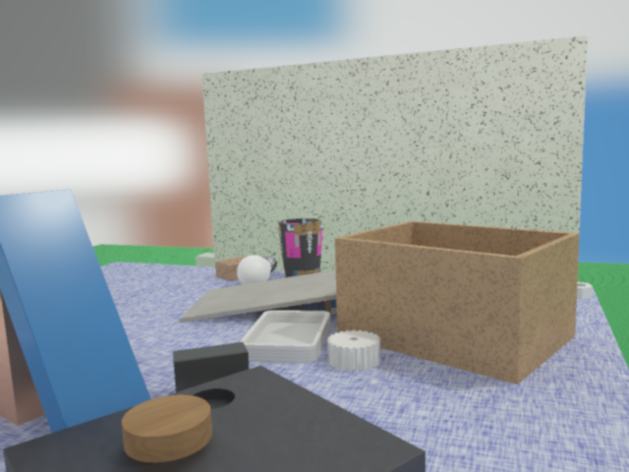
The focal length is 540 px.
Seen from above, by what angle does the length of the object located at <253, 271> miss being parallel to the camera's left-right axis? Approx. 72 degrees
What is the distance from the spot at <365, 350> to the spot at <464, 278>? Approx. 4 inches
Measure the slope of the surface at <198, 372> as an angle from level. Approx. 90 degrees
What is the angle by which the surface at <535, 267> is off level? Approx. 90 degrees
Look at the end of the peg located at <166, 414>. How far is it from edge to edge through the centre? Approx. 2 inches
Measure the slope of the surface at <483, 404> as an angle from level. Approx. 0 degrees
